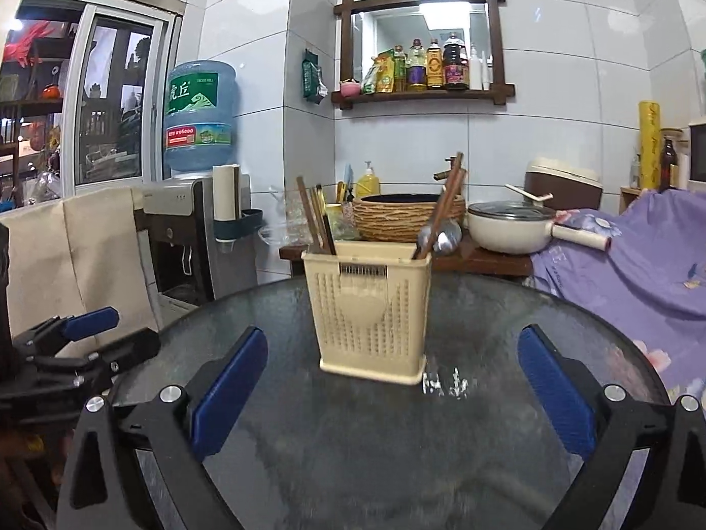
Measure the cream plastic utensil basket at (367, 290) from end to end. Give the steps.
Actual size ~ 17.3 cm
Endpoints: (360, 377), (368, 242)
Size in pixels = sqrt((368 - 360)**2 + (377 - 242)**2) = 135 px
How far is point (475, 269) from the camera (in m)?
0.846
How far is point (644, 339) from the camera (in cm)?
50.3
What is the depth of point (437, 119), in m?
1.234
